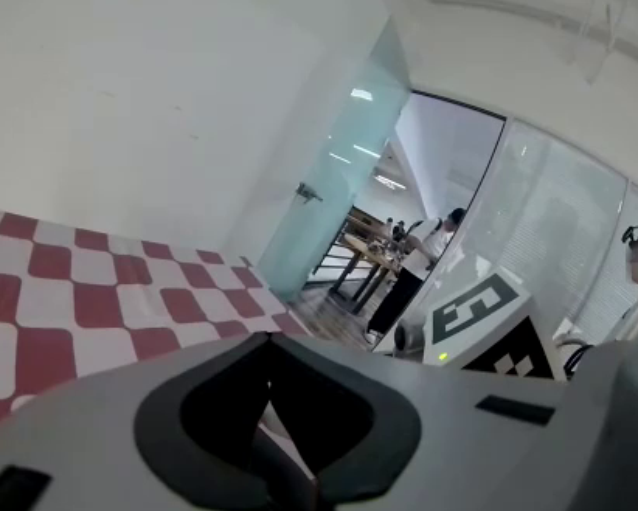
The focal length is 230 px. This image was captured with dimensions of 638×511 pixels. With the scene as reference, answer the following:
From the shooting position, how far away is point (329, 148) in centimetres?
147.2

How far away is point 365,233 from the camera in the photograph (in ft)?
9.98

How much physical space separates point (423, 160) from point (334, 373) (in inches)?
117.24

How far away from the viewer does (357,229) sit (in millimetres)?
3074

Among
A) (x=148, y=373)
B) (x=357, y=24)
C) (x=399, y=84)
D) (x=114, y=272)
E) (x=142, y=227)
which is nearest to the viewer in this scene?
(x=148, y=373)

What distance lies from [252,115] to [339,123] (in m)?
0.65

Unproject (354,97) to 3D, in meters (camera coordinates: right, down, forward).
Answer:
(0.281, -1.036, 1.370)

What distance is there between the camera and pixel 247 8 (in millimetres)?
624

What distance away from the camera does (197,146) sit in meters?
0.87

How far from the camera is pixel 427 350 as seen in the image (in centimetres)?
13.3

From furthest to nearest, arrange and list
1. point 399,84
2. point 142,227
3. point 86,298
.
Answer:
point 399,84, point 142,227, point 86,298

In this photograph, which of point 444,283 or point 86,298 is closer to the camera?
point 86,298

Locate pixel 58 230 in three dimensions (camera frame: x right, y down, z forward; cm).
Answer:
(-45.2, -2.6, 25.6)

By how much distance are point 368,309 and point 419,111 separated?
8.471 feet

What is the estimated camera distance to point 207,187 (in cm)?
102.4

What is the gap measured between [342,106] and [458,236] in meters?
1.31

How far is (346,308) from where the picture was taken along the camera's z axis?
311.2 cm

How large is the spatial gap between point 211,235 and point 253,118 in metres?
0.68

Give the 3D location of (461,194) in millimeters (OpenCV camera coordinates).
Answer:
(1551, -595, 2375)

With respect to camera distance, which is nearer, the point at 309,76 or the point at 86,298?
the point at 86,298

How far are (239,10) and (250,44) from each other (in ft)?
0.52

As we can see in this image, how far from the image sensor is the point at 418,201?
2.93 metres
